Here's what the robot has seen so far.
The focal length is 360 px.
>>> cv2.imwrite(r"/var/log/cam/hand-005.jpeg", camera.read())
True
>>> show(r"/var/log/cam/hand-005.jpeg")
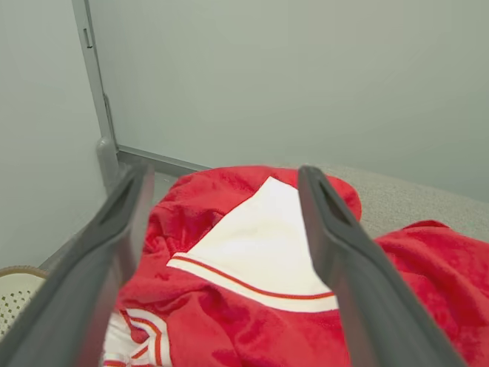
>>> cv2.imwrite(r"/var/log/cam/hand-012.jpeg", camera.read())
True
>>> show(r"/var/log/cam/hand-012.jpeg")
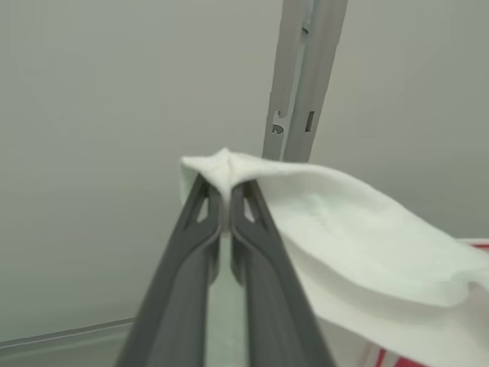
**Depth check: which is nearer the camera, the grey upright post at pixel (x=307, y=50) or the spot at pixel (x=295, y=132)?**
The grey upright post at pixel (x=307, y=50).

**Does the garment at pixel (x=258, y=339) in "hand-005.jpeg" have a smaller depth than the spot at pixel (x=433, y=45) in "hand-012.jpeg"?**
Yes.

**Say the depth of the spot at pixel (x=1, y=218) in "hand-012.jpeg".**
0.48 m.

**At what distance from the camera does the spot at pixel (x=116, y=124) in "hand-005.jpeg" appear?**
0.97 m.

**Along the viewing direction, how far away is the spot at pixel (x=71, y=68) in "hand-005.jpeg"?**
0.60 m.

